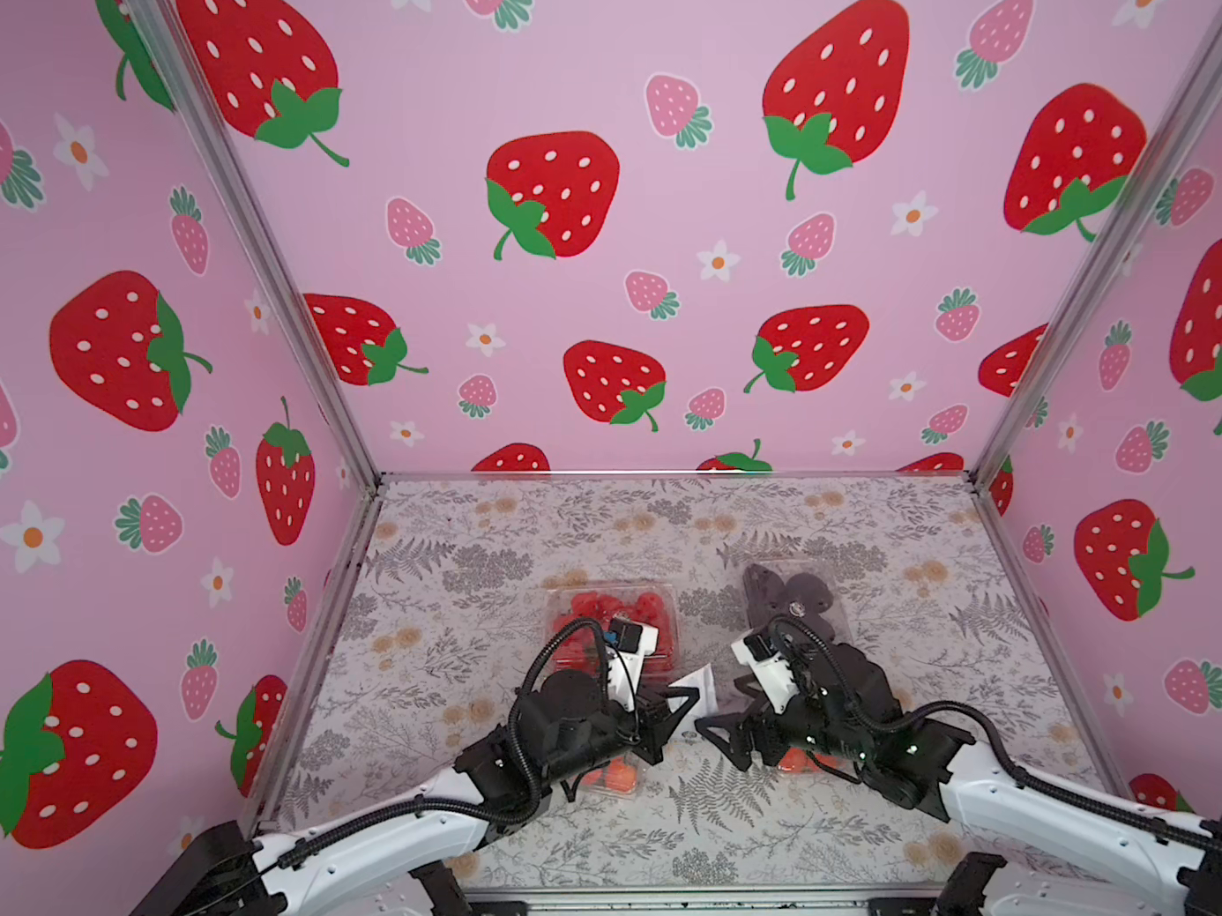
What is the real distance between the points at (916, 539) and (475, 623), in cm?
77.8
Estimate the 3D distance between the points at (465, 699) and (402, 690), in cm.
9.6
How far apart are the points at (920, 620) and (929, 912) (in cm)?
42.7
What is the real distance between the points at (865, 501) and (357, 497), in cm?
97.9
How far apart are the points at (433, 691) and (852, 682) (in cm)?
62.5
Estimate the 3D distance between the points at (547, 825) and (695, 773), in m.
0.21
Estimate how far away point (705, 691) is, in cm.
76.7
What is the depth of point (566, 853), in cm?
81.7
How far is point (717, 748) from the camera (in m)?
0.74
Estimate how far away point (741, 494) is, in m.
1.22
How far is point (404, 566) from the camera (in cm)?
110.8
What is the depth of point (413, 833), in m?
0.52
